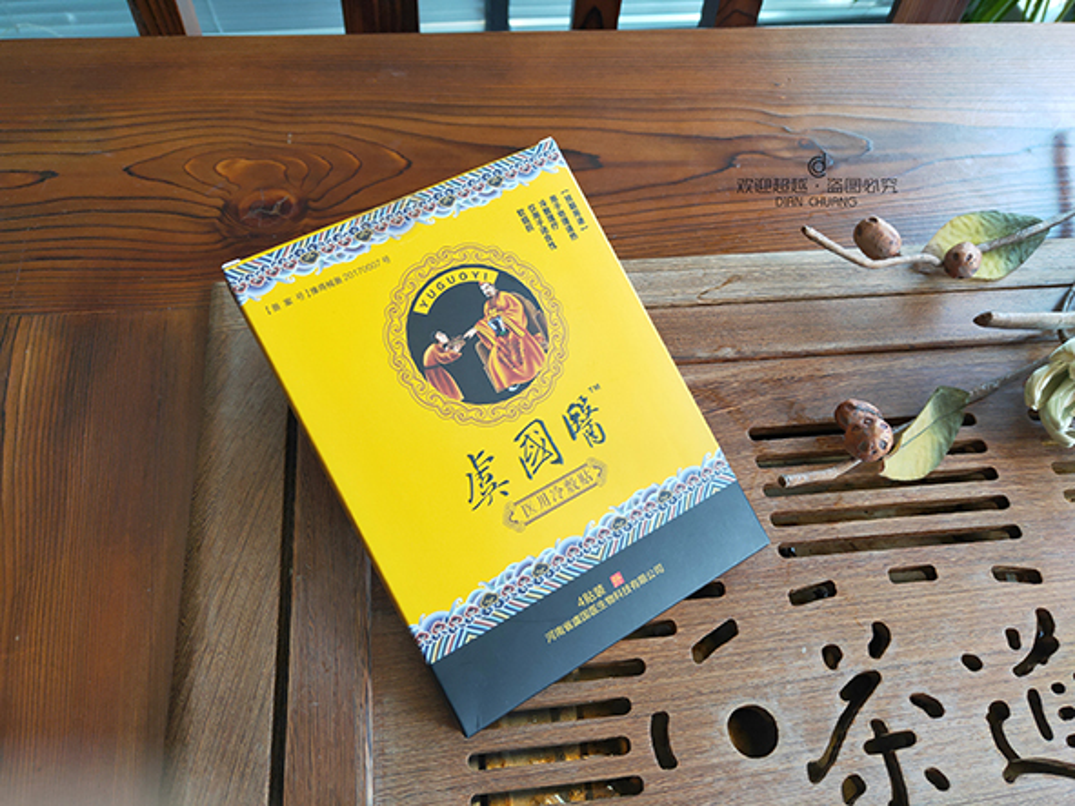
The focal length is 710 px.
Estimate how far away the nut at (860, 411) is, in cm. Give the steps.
Edge pixels: (835, 420), (876, 407)
Actual size ≈ 1.9 cm
Size in the image = sqrt((876 - 835)^2 + (420 - 407)^2) = 43 px
Depth = focal length * actual size / size in the image = 710 * 1.9 / 43 = 31.4 cm
